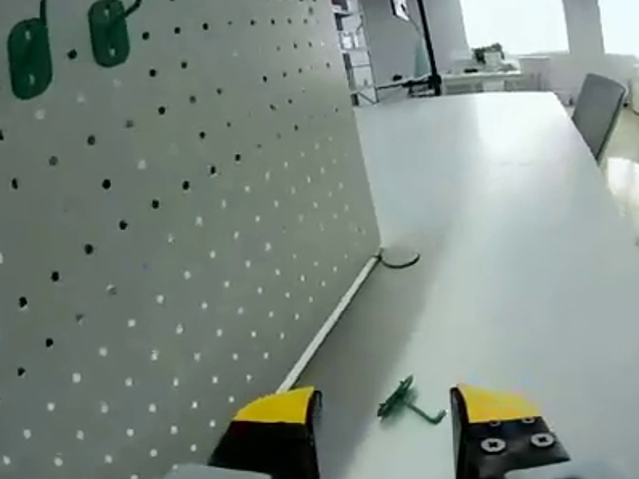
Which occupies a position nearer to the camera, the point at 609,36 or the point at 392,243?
the point at 392,243

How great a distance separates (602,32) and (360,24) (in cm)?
381.3

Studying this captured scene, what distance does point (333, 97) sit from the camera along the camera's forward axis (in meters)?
0.343

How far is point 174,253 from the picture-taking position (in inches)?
8.07

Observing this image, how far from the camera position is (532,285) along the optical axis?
314 millimetres

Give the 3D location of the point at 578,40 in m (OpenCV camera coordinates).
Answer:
(3.807, -3.097, 3.395)

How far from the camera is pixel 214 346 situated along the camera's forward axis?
23.3 cm

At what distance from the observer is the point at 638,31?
8.663 ft

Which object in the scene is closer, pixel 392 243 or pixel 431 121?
pixel 392 243

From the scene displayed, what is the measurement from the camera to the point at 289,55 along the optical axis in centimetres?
27.9

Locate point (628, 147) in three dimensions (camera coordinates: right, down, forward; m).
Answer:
(3.068, -0.945, 2.275)

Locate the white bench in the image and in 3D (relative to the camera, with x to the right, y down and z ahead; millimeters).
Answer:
(538, 256), at (263, 22, 351)

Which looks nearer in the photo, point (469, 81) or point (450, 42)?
point (469, 81)

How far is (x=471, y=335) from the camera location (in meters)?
0.290

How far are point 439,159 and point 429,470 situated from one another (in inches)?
26.90

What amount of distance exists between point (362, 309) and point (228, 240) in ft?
0.620

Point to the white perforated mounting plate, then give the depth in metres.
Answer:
[137, 256], 0.183 metres

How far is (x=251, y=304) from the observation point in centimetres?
26.4

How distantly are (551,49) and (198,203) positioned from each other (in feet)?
18.893

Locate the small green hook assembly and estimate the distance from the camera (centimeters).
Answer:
(405,399), 24.8 centimeters
